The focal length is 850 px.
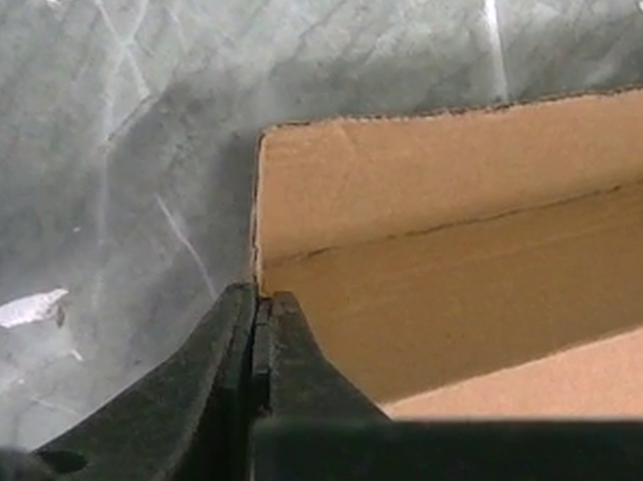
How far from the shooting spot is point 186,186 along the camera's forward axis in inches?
6.75

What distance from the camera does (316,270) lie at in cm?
17.7

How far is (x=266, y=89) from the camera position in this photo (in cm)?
16.5

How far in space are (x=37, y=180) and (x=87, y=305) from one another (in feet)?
0.106

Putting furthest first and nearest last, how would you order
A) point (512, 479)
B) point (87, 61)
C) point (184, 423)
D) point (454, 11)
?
point (454, 11), point (87, 61), point (184, 423), point (512, 479)

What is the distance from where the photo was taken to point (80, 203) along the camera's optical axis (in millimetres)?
165

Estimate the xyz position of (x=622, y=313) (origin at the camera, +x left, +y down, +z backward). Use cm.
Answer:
(-5.8, 1.4, -16.7)

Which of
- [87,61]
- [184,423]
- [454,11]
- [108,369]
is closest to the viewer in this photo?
[184,423]

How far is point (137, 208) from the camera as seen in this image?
17.0 centimetres

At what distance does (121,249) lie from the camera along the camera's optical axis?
6.87 inches

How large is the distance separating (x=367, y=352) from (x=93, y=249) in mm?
59

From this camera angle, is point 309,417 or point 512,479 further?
point 309,417

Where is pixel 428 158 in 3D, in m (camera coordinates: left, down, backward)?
(-0.022, -0.017, -0.174)

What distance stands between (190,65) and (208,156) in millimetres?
20

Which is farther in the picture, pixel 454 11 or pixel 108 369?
pixel 108 369

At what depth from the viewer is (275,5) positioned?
15.6 cm

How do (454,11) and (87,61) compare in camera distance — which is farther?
(454,11)

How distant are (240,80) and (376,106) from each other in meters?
0.031

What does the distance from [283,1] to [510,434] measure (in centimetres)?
13.3

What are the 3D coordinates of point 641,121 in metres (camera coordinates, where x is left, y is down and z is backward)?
(-0.070, -0.026, -0.187)

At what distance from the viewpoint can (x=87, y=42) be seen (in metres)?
0.148

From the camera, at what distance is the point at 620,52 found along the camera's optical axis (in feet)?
0.625

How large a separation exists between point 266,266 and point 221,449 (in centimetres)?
9.7
